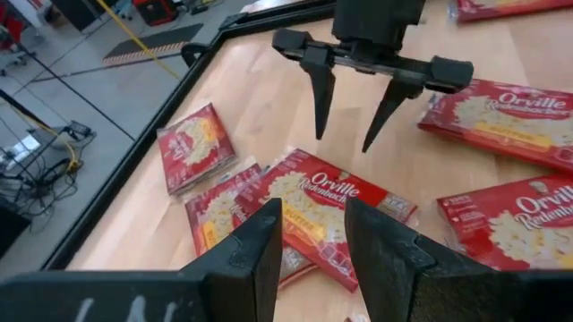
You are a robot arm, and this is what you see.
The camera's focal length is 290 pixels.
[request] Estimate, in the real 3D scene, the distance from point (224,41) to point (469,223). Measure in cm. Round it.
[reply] Approximately 63 centimeters
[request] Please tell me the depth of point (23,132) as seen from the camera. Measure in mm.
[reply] Approximately 2594 millimeters
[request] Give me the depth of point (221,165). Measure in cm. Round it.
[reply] Approximately 38 centimeters
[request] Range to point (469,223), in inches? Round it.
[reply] Approximately 9 inches
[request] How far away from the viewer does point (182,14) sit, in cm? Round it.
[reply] Approximately 390 centimeters
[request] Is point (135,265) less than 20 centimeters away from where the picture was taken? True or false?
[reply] False
